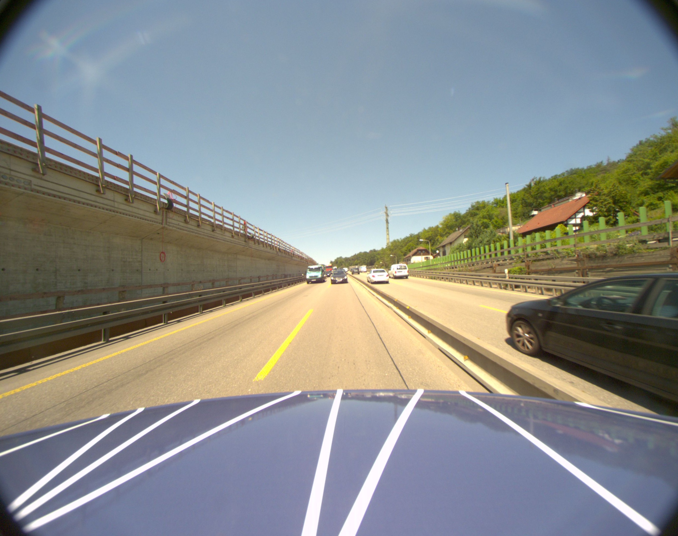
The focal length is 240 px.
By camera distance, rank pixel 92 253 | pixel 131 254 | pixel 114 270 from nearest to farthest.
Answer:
pixel 92 253 → pixel 114 270 → pixel 131 254

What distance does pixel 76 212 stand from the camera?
7.56 m

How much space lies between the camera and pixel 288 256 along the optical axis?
1478 inches

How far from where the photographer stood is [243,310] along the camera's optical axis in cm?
1084

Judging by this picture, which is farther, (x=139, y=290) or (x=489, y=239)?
(x=489, y=239)

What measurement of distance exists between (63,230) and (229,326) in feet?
21.3

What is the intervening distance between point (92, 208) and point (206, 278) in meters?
8.65

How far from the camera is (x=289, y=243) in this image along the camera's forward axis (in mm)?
38027

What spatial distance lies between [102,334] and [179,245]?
29.7 feet

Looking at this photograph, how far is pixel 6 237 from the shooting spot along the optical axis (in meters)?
6.61

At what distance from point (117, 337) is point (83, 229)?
4.46 metres

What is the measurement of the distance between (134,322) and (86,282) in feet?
14.2

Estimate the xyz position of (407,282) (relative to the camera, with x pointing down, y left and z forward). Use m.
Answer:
(1.18, -6.95, 24.81)

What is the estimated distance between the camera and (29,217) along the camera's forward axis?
685cm

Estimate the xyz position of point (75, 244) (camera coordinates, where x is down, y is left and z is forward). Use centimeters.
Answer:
(-89, 924, 829)

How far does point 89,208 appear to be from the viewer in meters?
7.89

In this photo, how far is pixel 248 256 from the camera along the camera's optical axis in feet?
76.8

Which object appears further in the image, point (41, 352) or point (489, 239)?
point (489, 239)

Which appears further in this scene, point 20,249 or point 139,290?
point 139,290

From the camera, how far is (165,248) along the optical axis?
12.6m

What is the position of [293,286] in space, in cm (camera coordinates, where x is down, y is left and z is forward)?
(179, 508, 2600)

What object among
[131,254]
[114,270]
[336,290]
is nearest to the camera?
[114,270]

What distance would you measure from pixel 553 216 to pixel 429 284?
3083 cm
